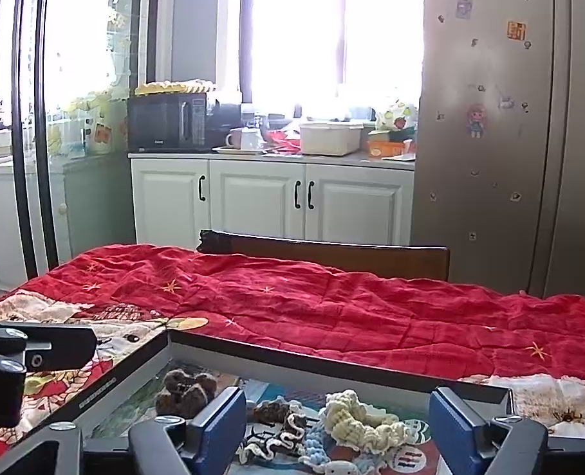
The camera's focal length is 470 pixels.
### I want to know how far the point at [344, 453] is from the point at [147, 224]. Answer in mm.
2096 millimeters

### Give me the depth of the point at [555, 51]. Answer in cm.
115.6 centimeters

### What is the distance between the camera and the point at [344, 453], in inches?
12.1 inches

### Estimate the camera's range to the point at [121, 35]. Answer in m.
2.201 meters

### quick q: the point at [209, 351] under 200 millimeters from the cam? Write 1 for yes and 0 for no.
0

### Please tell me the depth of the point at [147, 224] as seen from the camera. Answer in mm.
2258 millimeters

